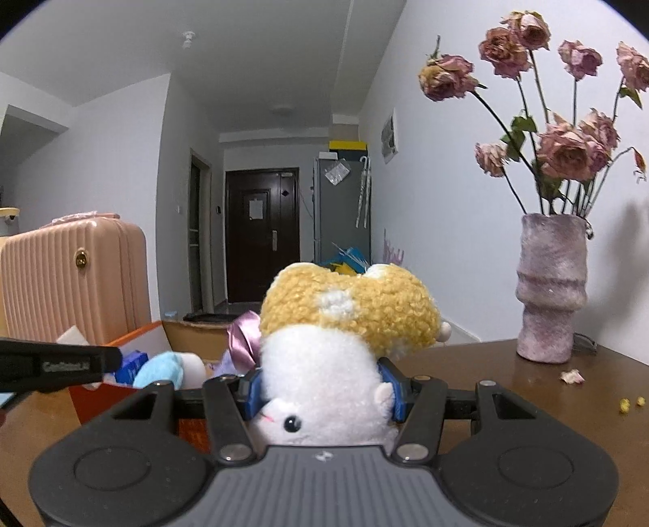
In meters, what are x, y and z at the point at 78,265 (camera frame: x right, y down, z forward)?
(-0.357, -0.039, 0.326)

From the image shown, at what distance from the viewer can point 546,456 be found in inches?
1.75

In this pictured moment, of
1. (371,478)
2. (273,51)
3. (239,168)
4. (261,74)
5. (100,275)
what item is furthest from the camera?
(239,168)

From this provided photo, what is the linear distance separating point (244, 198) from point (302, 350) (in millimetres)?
4820

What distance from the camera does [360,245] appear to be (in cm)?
298.9

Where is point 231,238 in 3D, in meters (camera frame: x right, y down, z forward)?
(-1.492, -0.858, 4.590)

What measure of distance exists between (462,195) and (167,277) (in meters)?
2.63

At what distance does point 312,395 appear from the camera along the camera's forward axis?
0.10 metres

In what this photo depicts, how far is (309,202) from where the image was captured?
4.59 metres

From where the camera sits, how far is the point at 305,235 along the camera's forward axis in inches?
183.99

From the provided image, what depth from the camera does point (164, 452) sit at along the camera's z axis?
0.166 ft

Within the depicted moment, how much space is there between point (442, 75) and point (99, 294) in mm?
511

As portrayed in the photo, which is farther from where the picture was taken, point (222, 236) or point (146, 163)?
point (222, 236)

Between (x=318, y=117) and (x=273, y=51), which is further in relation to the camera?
(x=318, y=117)

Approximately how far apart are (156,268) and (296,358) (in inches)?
109.37

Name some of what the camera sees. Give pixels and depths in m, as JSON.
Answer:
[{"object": "box", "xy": [134, 336], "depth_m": 0.358}, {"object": "brown table", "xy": [527, 389], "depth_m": 0.325}]

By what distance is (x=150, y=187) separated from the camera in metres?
2.29

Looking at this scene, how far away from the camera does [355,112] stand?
127.94 inches
